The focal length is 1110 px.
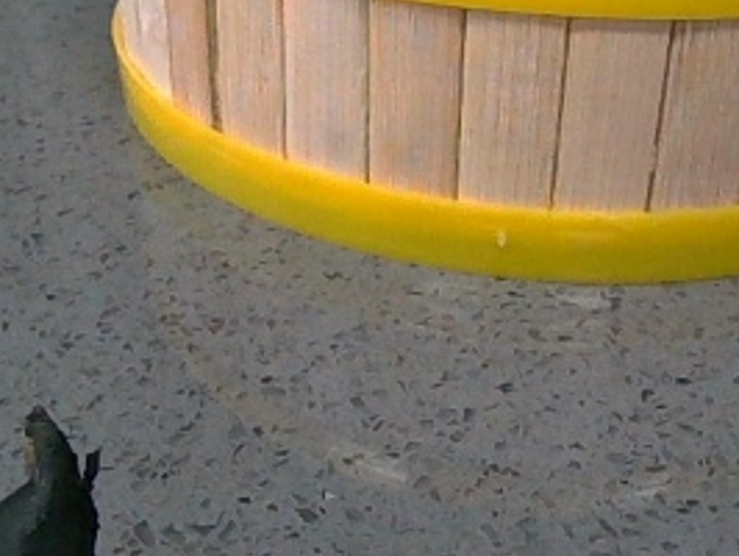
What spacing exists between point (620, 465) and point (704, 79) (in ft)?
0.227

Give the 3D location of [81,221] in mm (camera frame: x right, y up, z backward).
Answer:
(-58, 12, -230)

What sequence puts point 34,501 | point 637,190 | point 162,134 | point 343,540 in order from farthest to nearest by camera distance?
1. point 162,134
2. point 637,190
3. point 343,540
4. point 34,501

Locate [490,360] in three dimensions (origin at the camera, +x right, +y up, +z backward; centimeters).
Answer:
(2.1, -1.4, -19.2)

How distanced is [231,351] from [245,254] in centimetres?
3.2

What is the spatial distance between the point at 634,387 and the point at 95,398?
0.089 meters

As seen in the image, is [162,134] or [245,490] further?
[162,134]

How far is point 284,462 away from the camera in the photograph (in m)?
0.170

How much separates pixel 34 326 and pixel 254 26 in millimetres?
67

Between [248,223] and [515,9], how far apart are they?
76mm

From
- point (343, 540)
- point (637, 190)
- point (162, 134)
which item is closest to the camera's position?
point (343, 540)

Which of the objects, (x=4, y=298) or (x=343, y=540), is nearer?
(x=343, y=540)

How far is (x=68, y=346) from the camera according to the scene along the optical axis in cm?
19.4

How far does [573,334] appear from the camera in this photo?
0.650 ft

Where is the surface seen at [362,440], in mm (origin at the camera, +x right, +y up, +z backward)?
(-1, -25, -174)

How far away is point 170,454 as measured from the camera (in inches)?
6.77

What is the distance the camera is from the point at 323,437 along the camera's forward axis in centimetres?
17.5

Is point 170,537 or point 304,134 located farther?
point 304,134

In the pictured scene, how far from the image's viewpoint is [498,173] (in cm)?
20.1

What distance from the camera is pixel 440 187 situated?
8.09 inches

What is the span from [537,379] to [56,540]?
110mm

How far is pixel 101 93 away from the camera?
284 mm

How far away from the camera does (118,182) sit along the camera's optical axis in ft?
0.806
